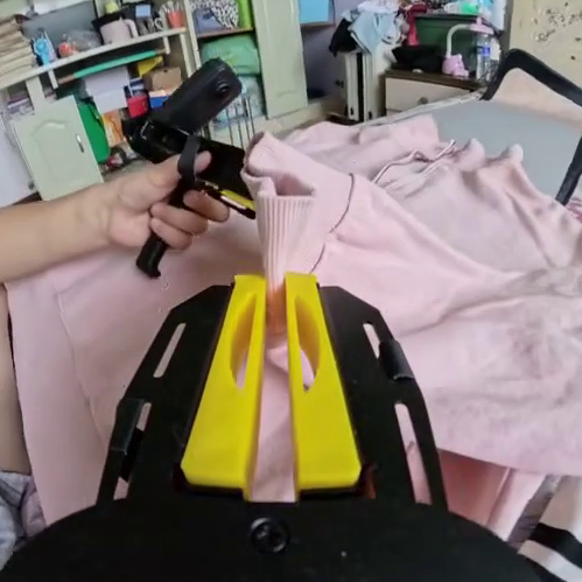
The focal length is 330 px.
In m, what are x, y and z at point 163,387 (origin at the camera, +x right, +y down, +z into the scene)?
(-0.031, 0.024, 0.075)

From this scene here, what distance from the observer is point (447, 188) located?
0.454m

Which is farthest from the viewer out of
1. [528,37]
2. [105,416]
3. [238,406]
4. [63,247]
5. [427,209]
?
[528,37]

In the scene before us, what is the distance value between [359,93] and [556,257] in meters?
2.136

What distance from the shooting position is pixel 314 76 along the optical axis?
268.6 centimetres

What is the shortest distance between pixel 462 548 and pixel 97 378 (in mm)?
285

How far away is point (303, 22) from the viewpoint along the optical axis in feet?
7.169

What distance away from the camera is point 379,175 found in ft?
1.564

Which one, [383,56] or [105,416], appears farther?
[383,56]

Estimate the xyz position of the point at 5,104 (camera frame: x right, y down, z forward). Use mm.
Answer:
(-1814, -1183, 1384)

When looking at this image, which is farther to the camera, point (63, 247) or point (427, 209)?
point (427, 209)

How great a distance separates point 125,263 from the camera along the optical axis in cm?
36.2

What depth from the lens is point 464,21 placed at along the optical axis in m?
1.281

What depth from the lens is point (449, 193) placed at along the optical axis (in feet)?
1.464

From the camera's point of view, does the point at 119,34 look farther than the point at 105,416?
Yes

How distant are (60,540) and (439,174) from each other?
1.902ft

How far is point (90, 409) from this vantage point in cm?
22.6

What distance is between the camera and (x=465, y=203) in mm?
421

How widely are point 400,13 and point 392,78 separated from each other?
50.5 centimetres

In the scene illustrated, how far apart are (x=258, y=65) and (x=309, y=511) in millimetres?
2746

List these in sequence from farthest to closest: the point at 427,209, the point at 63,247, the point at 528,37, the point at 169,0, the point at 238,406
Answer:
the point at 169,0
the point at 528,37
the point at 427,209
the point at 63,247
the point at 238,406

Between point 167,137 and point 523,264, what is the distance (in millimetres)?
387

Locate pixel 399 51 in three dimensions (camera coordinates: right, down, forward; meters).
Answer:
(0.695, -1.481, 1.664)
